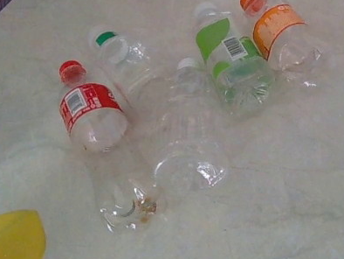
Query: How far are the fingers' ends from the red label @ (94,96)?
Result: 30.1cm
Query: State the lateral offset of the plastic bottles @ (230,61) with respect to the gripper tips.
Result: right: 1.9cm
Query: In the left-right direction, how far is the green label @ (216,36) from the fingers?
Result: right: 0.6cm
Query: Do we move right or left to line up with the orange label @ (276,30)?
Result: right
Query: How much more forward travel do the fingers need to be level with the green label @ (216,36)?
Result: 29.4cm
